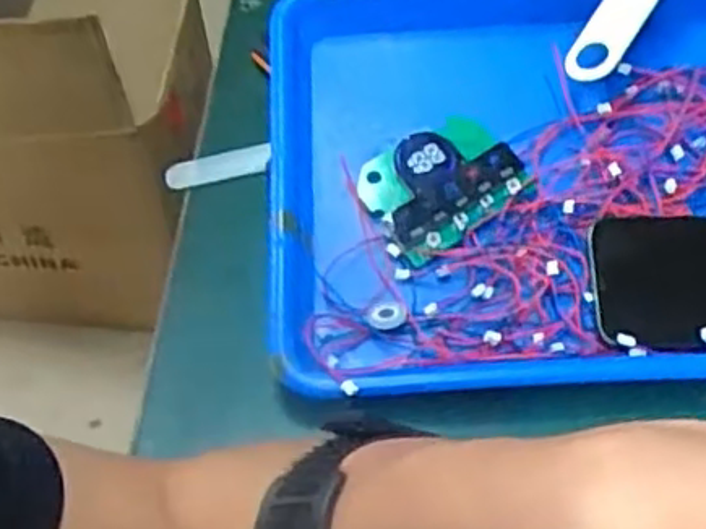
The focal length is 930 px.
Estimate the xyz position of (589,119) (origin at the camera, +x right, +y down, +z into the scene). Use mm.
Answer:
(133, -81, 515)

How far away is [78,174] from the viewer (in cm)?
110.1

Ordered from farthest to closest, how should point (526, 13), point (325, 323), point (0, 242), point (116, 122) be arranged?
1. point (0, 242)
2. point (116, 122)
3. point (526, 13)
4. point (325, 323)

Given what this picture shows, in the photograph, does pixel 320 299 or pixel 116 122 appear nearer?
pixel 320 299

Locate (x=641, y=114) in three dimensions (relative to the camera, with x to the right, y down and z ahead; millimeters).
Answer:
(162, -84, 513)

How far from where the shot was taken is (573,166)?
0.51m

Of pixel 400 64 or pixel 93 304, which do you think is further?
pixel 93 304

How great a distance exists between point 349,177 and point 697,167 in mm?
190

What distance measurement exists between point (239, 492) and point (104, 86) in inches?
30.43

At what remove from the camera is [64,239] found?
1.20 metres

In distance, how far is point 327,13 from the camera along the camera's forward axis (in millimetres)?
547

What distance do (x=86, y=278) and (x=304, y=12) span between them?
0.81 meters

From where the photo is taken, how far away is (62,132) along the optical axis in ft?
3.41

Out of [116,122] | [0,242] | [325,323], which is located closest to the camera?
[325,323]

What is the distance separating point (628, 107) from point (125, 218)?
78.0 cm

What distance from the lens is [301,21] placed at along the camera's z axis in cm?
54.8

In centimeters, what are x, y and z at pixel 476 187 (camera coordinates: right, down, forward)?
(6.6, -4.1, 49.4)

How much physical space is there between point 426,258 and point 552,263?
0.07 metres

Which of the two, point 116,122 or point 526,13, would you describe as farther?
point 116,122

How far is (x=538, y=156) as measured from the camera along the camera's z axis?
510 mm

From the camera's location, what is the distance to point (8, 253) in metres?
1.22

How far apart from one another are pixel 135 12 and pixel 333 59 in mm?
965

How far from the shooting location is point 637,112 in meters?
0.51
